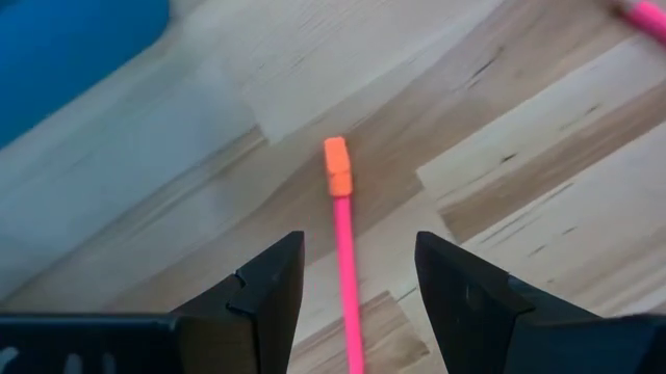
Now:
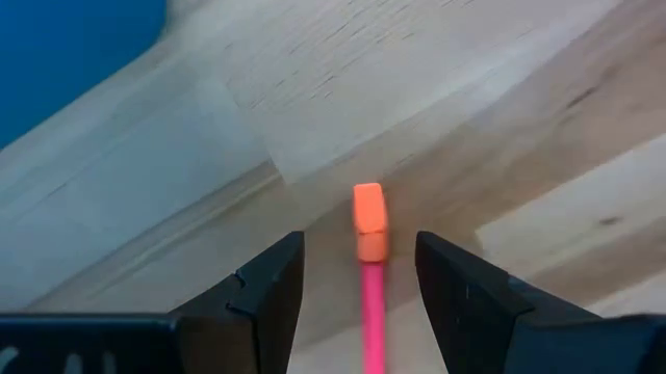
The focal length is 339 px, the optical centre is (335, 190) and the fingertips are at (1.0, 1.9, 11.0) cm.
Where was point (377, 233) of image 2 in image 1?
[343, 174]
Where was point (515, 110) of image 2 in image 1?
[437, 81]
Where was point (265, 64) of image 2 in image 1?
[250, 51]
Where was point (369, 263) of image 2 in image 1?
[339, 197]
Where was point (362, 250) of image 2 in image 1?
[332, 188]
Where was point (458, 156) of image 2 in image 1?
[399, 115]
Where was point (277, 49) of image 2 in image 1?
[259, 38]
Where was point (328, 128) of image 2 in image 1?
[301, 98]
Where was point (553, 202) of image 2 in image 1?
[470, 144]
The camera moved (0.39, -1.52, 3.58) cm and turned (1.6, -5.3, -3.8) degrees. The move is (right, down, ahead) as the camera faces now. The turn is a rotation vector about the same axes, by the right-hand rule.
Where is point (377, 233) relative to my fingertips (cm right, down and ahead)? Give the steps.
Same point in image 1: (343, 174)
Lens distortion: small
Without the rotation = (343, 174) rotated by (-1.6, 5.3, 3.8) degrees = (375, 185)
Parallax in y = 185 - 233 = -48 px
Pixels from centre = 185 - 190 = -5 px
Depth = (focal length * move down - pixels from centre * move ahead) / parallax = (339 * (-1.52) - (-5) * 3.58) / (-48) = (-515.28 - (-17.9)) / (-48) = -497.38 / (-48) = 10.4 cm
Right of the camera = (x - centre x) * depth / focal length = (377 - 335) * 10.4 / 339 = 1.3 cm
Down from the camera = (y - centre y) * depth / focal length = (233 - 190) * 10.4 / 339 = 1.3 cm
From the fingertips = (right, down, depth) - fingertips = (1.3, 1.3, 10.4) - (1.0, 1.9, 11.0) = (0.3, -0.6, -0.6) cm
Would the fingertips close on that exact spot? yes
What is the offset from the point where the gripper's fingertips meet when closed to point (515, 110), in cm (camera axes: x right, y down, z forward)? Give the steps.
Same point in image 1: (437, 81)
Lens distortion: small
Without the rotation = (437, 81) rotated by (-1.6, 5.3, 3.8) degrees = (478, 96)
Parallax in x = 478 - 515 = -37 px
Pixels from centre = 478 - 335 = 143 px
Depth = (focal length * move right - pixels from centre * move ahead) / parallax = (339 * 0.39 - 143 * 3.58) / (-37) = (132.21 - 511.94) / (-37) = -379.73 / (-37) = 10.3 cm
Right of the camera = (x - centre x) * depth / focal length = (515 - 335) * 10.3 / 339 = 5.5 cm
Down from the camera = (y - centre y) * depth / focal length = (110 - 190) * 10.3 / 339 = -2.4 cm
From the fingertips = (right, down, depth) - fingertips = (5.5, -2.4, 10.3) - (1.0, 1.9, 11.0) = (4.5, -4.3, -0.7) cm
Would the fingertips close on that exact spot? no
